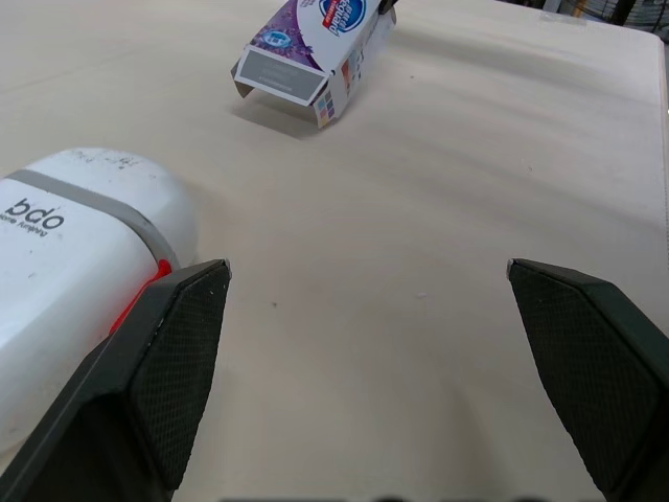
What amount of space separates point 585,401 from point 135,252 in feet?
0.401

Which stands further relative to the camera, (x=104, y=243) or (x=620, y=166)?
(x=620, y=166)

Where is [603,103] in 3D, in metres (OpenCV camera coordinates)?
(0.231, -0.128, 0.350)

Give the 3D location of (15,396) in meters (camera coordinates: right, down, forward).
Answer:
(-0.080, 0.036, 0.101)

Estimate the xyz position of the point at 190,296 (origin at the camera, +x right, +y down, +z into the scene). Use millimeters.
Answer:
(-27, 8, 77)

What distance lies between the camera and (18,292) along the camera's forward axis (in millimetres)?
104

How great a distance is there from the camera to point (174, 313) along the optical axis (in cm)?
7.0

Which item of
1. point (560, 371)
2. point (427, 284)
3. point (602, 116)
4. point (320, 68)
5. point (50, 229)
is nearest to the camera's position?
point (560, 371)

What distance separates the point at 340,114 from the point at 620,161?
0.620ft

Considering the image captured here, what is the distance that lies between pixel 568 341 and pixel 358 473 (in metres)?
0.067

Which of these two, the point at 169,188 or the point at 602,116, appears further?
the point at 602,116

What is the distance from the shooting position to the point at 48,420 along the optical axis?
0.055 m

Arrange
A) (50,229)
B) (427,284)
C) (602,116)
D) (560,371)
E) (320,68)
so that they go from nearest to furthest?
(560,371) → (50,229) → (427,284) → (320,68) → (602,116)

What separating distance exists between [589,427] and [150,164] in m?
0.152

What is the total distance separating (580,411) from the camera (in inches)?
2.91

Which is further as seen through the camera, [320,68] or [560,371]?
[320,68]

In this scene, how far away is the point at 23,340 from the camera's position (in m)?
0.100

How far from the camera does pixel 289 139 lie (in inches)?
10.06

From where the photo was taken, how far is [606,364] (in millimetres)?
67

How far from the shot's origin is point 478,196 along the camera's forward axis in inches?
8.84

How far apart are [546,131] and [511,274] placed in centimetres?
24.2

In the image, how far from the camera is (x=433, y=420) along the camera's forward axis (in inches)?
4.77
